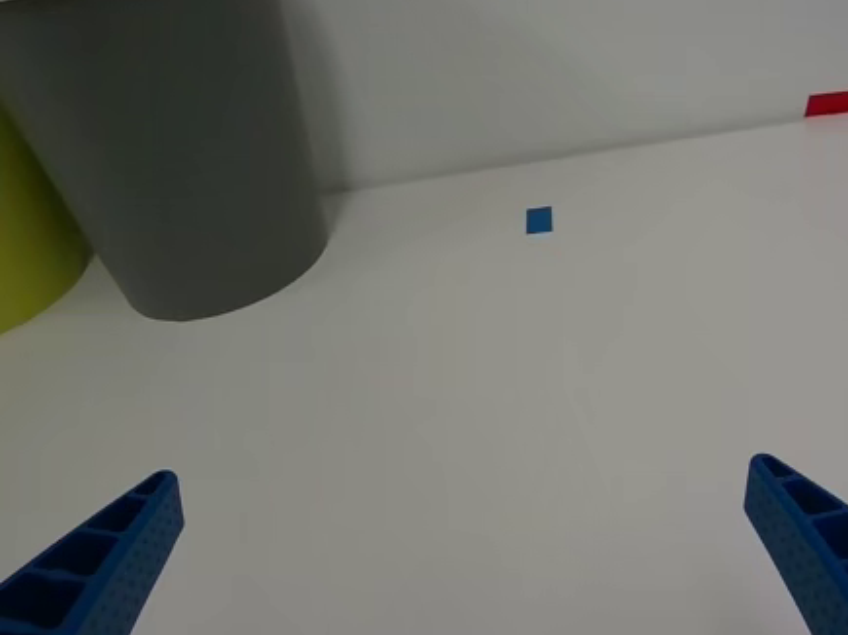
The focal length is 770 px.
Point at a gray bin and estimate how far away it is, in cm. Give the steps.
Location: (176, 127)
Edges: (36, 156), (301, 100)
Apparent size = sqrt((301 - 36)**2 + (156 - 100)**2) = 271 px
Real size ~ 17.0 cm
Depth = focal length * real size / apparent size = 770 * 17.0 / 271 = 48.3 cm
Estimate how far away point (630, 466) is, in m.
0.346
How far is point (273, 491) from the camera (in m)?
0.371
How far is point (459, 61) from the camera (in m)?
0.609
